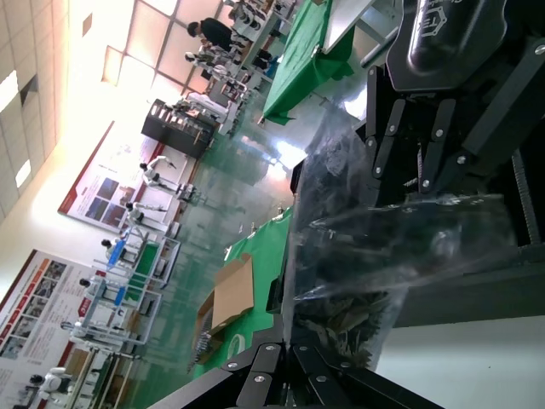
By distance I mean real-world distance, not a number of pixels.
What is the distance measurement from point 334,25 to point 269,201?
6.546 ft

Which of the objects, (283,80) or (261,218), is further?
(261,218)

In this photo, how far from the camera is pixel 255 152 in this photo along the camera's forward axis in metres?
4.50

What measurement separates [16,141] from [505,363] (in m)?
7.02

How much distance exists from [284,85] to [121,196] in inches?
257.17

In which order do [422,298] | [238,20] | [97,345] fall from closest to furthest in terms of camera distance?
[422,298], [238,20], [97,345]

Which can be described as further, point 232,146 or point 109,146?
point 109,146

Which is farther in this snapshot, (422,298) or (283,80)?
(283,80)

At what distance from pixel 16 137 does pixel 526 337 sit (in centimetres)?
699.8

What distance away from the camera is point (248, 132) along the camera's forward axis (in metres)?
5.32

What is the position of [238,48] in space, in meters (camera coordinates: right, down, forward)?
(-0.465, -2.221, 4.807)

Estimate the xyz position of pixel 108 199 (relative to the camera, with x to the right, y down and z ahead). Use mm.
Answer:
(-3509, -66, 7221)

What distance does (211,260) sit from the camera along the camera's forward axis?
4341 millimetres

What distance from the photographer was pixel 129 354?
552.1cm

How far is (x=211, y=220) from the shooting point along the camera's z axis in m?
5.08

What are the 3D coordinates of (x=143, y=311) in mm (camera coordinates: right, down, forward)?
(-2333, 1998, 6120)

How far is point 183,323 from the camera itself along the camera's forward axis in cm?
428.6

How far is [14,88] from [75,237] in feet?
9.88

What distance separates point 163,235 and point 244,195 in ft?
11.53

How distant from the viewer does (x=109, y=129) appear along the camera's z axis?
758.7 centimetres

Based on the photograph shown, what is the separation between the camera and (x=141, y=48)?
6933mm

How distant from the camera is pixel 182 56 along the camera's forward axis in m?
7.00

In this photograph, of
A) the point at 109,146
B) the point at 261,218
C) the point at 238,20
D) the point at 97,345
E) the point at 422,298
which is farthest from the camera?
the point at 109,146
